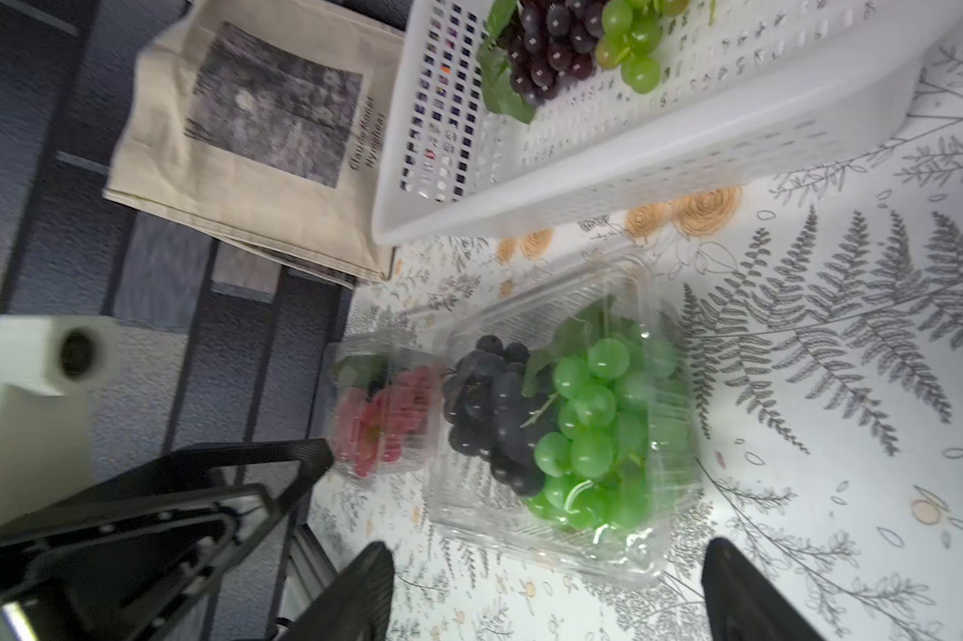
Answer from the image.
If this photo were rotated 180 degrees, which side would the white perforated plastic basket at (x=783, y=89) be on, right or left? left
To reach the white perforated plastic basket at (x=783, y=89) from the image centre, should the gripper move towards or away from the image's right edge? towards
